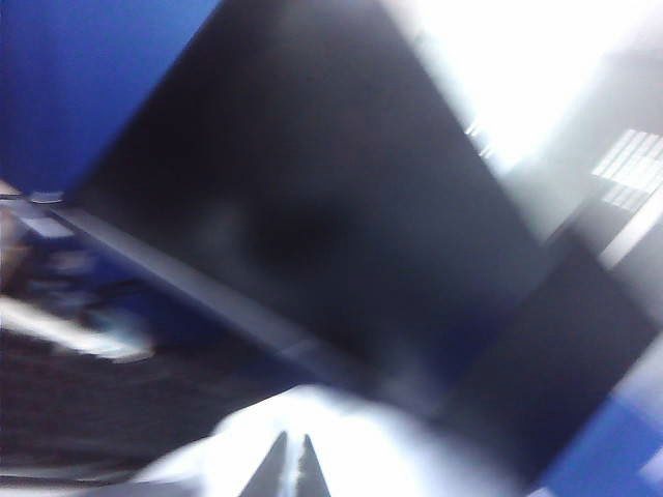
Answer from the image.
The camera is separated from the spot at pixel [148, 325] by 62.1 centimeters.
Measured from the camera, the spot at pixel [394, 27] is 46.7 centimeters away.
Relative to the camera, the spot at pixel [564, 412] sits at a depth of 93.0 centimeters.
